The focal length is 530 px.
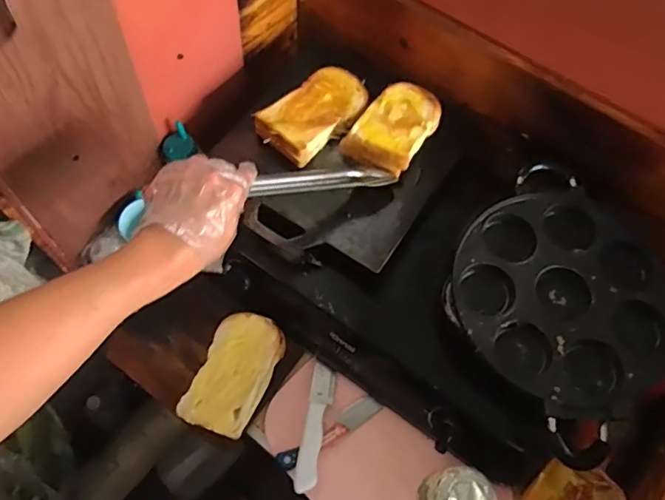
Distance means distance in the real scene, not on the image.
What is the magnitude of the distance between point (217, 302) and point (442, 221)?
339mm

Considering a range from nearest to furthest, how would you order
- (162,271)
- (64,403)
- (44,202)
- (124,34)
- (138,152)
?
(162,271), (124,34), (44,202), (138,152), (64,403)

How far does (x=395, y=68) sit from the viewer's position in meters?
0.849

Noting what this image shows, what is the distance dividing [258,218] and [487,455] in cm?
44.2

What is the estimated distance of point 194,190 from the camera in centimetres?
50.1

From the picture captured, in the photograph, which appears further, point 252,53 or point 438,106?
point 252,53

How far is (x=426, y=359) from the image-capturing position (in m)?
0.746

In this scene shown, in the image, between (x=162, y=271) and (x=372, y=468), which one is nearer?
(x=162, y=271)

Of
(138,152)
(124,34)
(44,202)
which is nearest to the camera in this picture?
(124,34)

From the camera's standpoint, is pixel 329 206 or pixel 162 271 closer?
pixel 162 271

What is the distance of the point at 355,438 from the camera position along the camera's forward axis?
0.724 meters

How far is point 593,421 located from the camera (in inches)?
24.18

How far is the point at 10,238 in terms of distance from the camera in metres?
0.658

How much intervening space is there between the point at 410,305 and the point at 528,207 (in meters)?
0.208

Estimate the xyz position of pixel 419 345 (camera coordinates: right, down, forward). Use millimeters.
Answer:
(122, 135, 746)

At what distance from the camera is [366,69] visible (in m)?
0.895

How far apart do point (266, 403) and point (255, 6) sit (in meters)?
0.585

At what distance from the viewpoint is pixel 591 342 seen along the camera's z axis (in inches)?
25.42

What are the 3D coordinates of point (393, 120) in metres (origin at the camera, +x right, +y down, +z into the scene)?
(0.085, -0.180, 0.739)

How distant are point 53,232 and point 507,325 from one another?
611 millimetres

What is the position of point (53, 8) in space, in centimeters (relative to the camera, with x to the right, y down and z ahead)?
(-27.8, -24.0, 52.7)

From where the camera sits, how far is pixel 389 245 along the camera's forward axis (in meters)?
0.693

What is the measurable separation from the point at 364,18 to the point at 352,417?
59.5 centimetres
